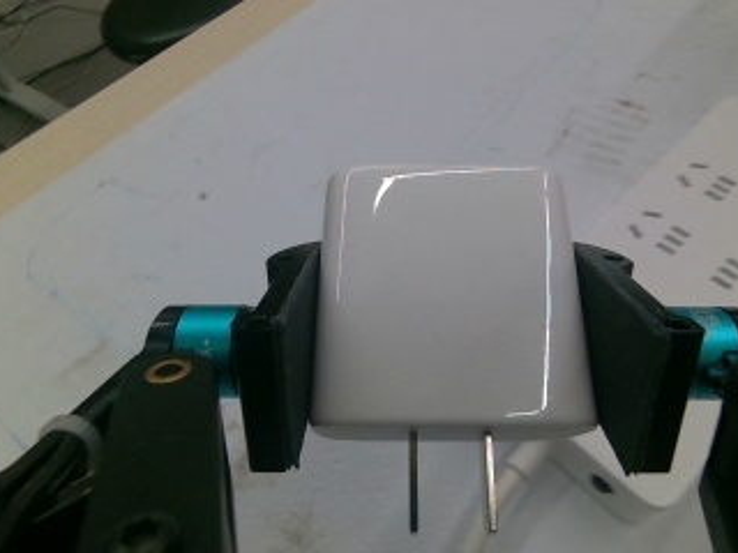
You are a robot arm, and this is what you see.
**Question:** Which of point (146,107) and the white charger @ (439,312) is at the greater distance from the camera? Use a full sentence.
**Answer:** Checking point (146,107) against the white charger @ (439,312), the farther from the camera turns out to be point (146,107).

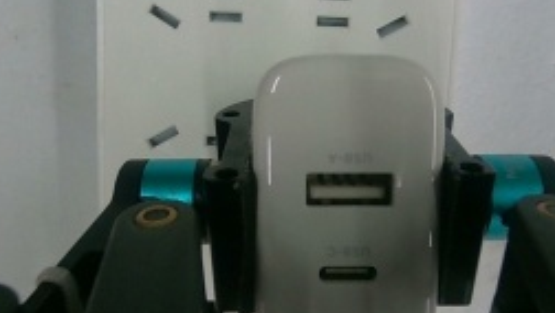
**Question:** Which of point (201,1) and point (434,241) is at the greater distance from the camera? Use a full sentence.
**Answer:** Checking point (201,1) against point (434,241), the farther from the camera turns out to be point (201,1).

